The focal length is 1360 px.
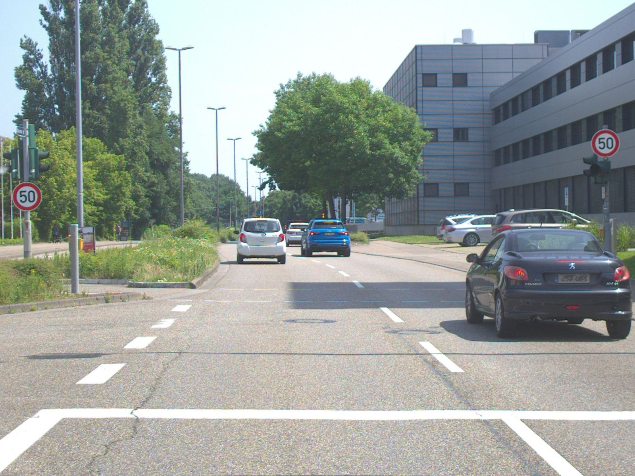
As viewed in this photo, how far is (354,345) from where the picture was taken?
16.2 m

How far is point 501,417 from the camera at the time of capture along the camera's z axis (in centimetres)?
1048

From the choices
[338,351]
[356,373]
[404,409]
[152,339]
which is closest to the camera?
[404,409]

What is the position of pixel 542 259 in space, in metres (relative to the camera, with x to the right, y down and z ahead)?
(2.65, 0.25, 16.06)

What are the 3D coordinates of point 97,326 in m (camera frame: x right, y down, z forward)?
(-3.11, 1.24, 19.17)

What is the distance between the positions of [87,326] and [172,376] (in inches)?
257

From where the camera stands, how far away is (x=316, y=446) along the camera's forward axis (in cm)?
912

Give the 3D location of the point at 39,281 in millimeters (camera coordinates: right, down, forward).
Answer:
(-4621, 716, 22589)

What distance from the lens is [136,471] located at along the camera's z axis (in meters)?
8.09

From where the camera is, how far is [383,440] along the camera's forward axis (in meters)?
9.35

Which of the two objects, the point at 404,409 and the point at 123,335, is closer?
the point at 404,409

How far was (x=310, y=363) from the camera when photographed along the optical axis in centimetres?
1421

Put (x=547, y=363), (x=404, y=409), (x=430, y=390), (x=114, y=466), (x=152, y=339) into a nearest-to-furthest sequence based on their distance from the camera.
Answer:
(x=114, y=466)
(x=404, y=409)
(x=430, y=390)
(x=547, y=363)
(x=152, y=339)

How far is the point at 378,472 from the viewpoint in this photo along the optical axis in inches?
323

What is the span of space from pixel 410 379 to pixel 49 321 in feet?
27.7

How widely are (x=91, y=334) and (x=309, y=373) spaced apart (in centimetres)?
519

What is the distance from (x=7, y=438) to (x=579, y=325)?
8867mm

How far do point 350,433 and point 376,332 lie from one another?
844cm

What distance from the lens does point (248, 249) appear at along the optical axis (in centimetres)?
4437

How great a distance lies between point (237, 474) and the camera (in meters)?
8.05

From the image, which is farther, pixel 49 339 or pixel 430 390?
pixel 49 339

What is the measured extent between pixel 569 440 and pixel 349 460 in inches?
68.0

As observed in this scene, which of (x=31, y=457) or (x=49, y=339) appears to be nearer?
(x=31, y=457)
